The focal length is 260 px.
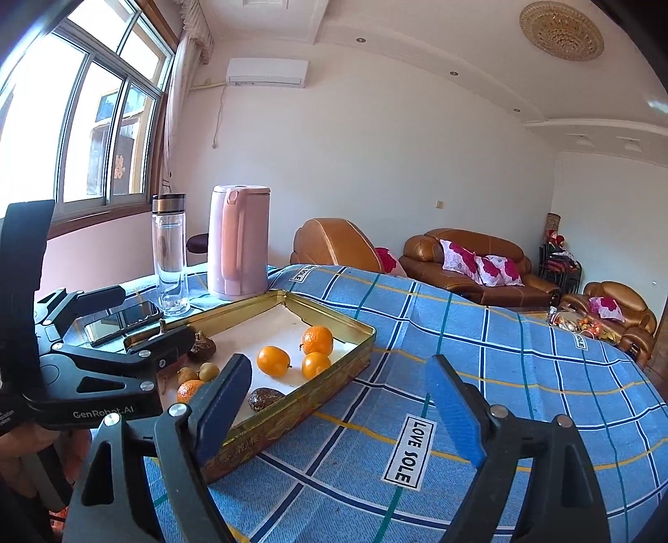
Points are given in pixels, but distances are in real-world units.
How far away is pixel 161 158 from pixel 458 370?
2450mm

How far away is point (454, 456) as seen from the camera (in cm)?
19.4

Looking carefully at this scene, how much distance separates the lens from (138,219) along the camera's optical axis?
137.6cm

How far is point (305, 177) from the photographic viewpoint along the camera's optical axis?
2335 millimetres

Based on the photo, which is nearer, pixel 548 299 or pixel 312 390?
pixel 312 390

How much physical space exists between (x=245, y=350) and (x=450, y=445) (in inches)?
11.03

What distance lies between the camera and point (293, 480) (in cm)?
16.7

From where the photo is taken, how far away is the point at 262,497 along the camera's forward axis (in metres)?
0.14

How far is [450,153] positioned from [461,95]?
2.964ft

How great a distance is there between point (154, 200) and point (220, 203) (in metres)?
0.13

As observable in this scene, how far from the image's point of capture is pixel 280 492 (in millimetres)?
154

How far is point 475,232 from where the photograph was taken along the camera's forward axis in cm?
290.4

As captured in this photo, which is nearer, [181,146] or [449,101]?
[181,146]

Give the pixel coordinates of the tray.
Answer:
(334,364)

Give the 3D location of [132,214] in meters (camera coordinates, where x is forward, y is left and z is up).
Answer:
(1.299, 1.412, 0.505)

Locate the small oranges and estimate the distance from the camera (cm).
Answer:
[274,360], 28.0 cm

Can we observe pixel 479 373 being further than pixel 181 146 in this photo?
No

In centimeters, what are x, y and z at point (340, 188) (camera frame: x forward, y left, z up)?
(244.4, -3.9, 99.8)

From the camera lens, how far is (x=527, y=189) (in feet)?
9.45
